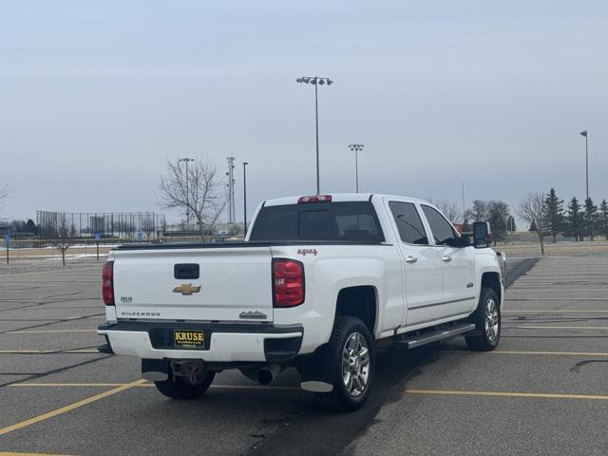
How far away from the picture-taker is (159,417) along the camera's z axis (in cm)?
703

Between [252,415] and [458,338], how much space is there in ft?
17.6

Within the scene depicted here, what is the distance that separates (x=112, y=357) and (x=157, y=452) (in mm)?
4706

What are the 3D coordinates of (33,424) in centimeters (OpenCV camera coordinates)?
(-235, 171, 684)

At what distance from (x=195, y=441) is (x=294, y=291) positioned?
1408mm

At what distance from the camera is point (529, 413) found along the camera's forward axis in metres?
6.75

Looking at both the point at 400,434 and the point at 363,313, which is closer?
the point at 400,434

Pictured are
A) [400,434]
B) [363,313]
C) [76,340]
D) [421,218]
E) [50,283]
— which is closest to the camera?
[400,434]

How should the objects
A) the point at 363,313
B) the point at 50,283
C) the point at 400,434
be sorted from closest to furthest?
1. the point at 400,434
2. the point at 363,313
3. the point at 50,283

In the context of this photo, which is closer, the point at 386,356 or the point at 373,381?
the point at 373,381

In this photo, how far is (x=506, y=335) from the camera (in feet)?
38.4

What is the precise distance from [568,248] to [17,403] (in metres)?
57.4

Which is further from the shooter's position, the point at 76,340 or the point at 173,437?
the point at 76,340

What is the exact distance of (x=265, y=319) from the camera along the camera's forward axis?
6.31 m

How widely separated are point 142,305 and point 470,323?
15.4ft

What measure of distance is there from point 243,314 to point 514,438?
2.31 metres

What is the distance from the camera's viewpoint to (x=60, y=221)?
7062 cm

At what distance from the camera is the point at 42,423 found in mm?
6871

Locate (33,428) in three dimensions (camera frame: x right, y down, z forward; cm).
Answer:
(-229, 171, 667)

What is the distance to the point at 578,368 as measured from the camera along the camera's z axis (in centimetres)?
884

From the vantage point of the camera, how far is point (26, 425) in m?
6.81

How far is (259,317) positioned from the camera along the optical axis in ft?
20.8

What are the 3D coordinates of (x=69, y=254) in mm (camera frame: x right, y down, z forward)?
(-18165, 2026, 60969)
